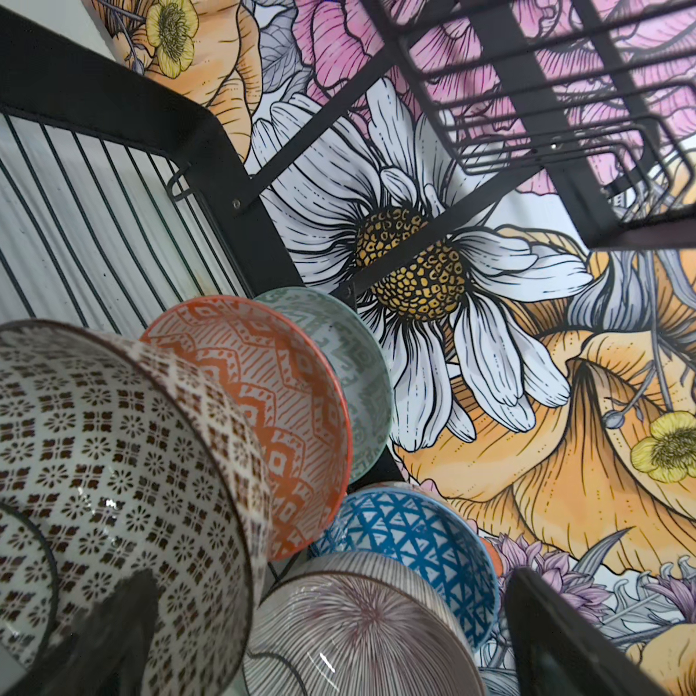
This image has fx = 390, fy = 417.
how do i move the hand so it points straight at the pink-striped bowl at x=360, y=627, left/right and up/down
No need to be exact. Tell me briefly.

That's 2cm to the right and 14cm down.

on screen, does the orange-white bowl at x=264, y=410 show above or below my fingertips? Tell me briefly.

In the 2D image, the orange-white bowl at x=264, y=410 is above the fingertips.

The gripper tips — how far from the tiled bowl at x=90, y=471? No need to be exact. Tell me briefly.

My estimate: 12cm.

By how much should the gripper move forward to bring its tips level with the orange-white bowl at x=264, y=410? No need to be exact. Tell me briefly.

Around 13cm forward.

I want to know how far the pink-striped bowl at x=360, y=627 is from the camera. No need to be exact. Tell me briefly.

Approximately 22cm.

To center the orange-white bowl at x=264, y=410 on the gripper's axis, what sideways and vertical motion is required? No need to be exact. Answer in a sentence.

It's 4cm to the left and 3cm down in the gripper's frame.

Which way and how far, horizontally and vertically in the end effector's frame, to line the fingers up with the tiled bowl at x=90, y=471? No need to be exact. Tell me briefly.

Move 10cm to the left and 2cm down.

